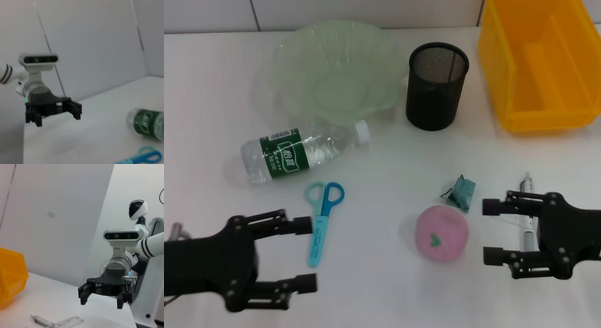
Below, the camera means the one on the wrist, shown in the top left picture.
Compare the depth of the spot at x=109, y=79 and the scissors at x=141, y=157. Which is farther?
spot at x=109, y=79
Compare the depth of the bottle at x=155, y=124 and the spot at x=98, y=41. Which is farther?
spot at x=98, y=41
Compare the depth of the spot at x=83, y=155 and the spot at x=120, y=39. Which is farther?
spot at x=120, y=39
Tell me how far into the scene the spot at x=26, y=32 sits, measured from the camera. I need it in meters. Leave out the unit.
0.835
